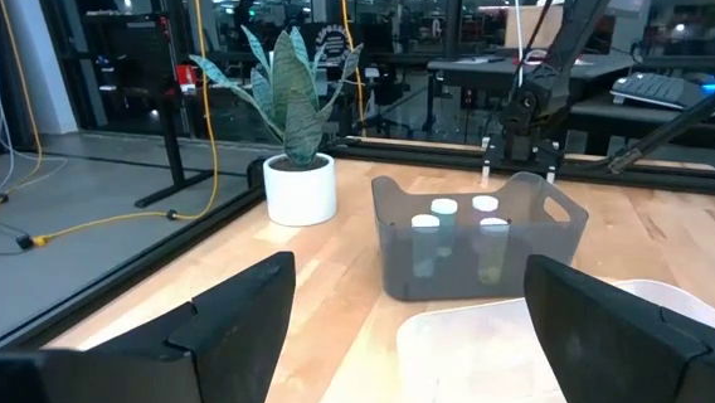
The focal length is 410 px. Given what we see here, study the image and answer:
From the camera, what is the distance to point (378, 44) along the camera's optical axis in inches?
111.87

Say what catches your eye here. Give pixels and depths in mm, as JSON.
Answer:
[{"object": "bins", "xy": [453, 266], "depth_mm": 373}]

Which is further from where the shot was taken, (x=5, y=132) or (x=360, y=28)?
(x=5, y=132)

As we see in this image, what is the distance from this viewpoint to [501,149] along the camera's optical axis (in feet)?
2.446

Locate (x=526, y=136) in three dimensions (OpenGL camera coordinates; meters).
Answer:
(0.288, 0.110, -0.679)

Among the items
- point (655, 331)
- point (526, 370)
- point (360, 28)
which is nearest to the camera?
point (655, 331)

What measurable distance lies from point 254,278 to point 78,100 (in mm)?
4600

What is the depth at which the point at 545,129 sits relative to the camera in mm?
683

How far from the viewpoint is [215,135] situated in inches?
146.34

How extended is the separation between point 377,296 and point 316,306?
5.9 cm

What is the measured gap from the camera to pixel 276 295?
9.2 cm

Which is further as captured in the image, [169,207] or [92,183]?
[92,183]

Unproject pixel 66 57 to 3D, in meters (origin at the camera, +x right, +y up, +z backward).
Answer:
(-2.501, 1.239, -3.586)

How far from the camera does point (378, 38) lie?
2.830m

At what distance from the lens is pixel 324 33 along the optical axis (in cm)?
301.0

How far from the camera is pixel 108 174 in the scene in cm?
314.1

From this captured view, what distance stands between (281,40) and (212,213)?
25.4cm

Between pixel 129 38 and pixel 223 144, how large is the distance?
4.214 feet
